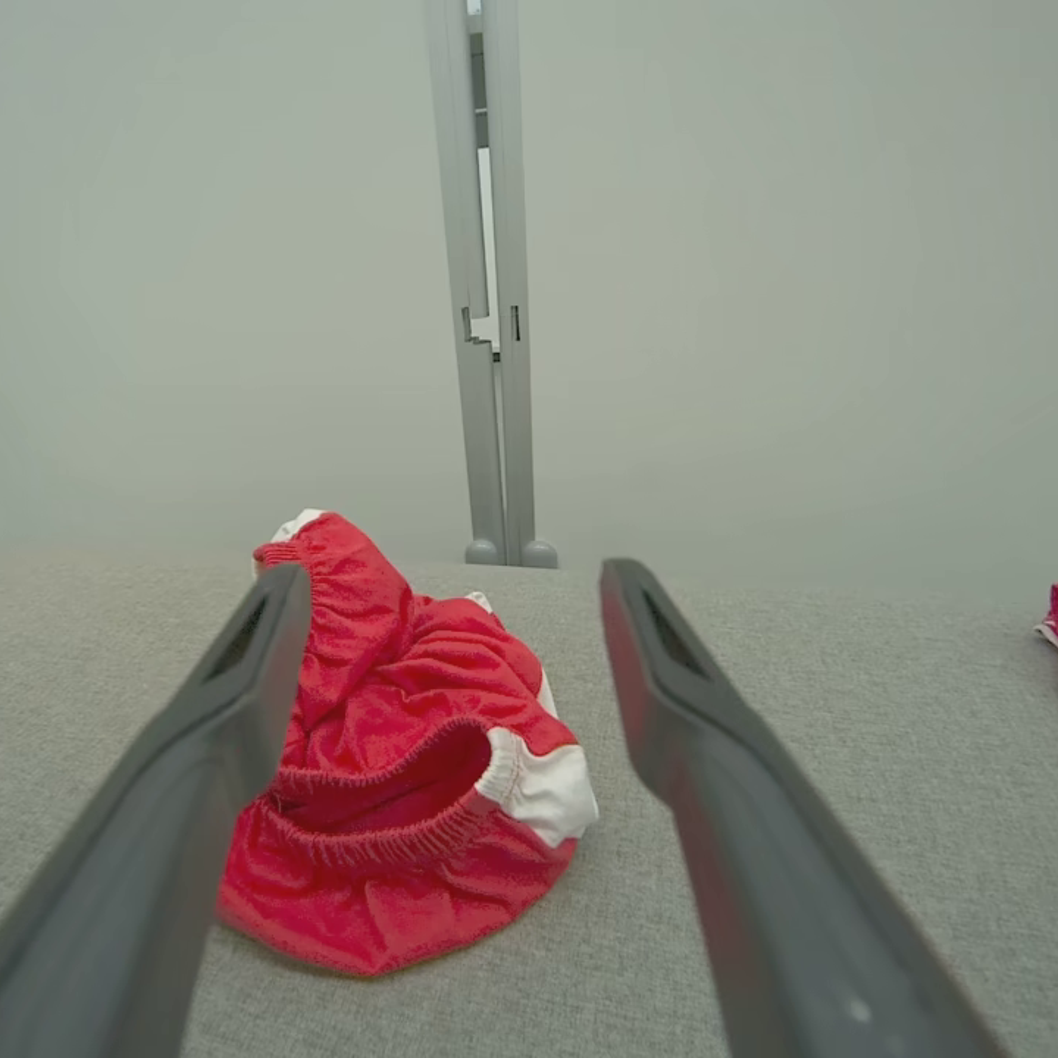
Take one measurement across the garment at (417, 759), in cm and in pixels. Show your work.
Real size ≈ 13.4 cm
Edge pixels: (396, 969), (434, 599)
Size in pixels = √((434 - 396)² + (969 - 599)²) = 372 px
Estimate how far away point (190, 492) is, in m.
0.953
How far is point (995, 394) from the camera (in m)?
0.635
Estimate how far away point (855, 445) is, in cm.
68.9
